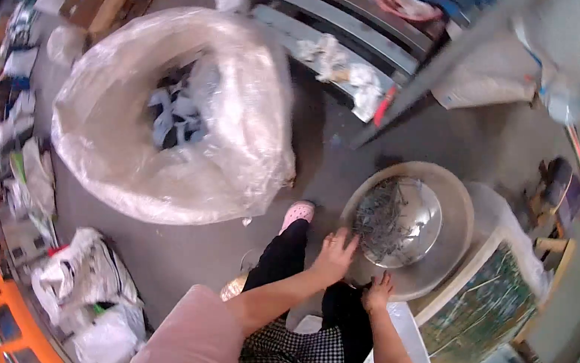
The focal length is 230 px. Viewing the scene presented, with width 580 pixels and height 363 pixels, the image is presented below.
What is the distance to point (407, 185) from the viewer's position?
844mm

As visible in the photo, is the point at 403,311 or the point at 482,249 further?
the point at 403,311

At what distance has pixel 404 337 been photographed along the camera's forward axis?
614 millimetres

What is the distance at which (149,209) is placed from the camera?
0.521 meters

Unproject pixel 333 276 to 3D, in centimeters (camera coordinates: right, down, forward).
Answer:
(9.1, 20.4, 45.6)

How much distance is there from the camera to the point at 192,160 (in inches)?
24.96

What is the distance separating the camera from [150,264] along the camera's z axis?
3.800 ft

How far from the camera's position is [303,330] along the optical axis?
91.7 cm

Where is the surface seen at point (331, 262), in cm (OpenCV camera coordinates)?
(9.0, 17.6, 47.3)

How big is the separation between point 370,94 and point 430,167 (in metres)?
0.417

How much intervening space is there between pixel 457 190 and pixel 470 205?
8.0 centimetres

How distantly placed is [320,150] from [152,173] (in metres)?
0.621

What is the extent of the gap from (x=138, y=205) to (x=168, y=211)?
0.284 ft

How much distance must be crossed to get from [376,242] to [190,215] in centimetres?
71.9

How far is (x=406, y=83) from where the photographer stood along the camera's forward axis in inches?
20.42

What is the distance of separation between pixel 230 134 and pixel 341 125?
468mm

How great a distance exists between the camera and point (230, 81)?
490 mm

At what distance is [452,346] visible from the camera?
0.691 m

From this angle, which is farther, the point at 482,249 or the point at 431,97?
the point at 431,97

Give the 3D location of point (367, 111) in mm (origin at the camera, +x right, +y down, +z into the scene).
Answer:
(193, -178, 538)
